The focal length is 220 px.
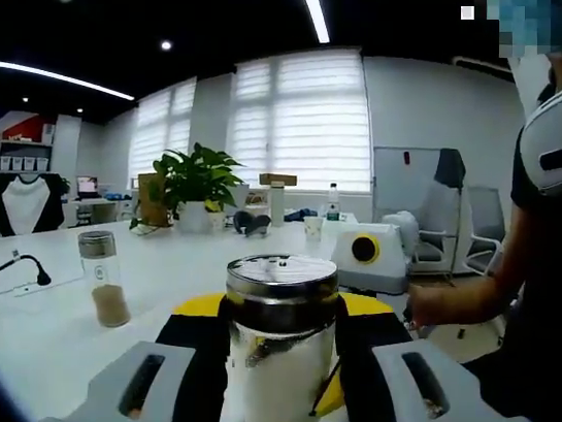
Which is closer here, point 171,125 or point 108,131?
point 171,125

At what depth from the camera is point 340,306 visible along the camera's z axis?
97 mm

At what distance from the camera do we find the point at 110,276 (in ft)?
0.654

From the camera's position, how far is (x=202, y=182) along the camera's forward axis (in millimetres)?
788

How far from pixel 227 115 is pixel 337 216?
2181 mm

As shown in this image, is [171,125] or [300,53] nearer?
[300,53]

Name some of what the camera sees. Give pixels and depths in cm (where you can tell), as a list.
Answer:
- potted plant [195,187]: 79.1 cm
- white table [51,336]
- seasoning bottle [279,352]: 8.1 cm

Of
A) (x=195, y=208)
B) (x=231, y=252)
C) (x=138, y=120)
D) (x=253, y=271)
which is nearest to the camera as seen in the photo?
(x=253, y=271)

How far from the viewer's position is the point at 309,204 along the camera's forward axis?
2.314 meters

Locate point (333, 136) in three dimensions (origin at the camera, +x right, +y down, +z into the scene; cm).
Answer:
(57.0, -80.1, 220.5)

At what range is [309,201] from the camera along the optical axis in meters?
2.312

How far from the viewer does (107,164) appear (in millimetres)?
3555

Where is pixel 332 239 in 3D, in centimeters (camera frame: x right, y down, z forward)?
(18.6, 10.5, 76.4)

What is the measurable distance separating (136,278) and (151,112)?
3.840m

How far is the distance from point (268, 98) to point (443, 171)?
2.139 meters

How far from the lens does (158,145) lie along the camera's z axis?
3006mm

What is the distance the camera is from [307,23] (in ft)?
6.069

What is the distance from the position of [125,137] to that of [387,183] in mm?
4515
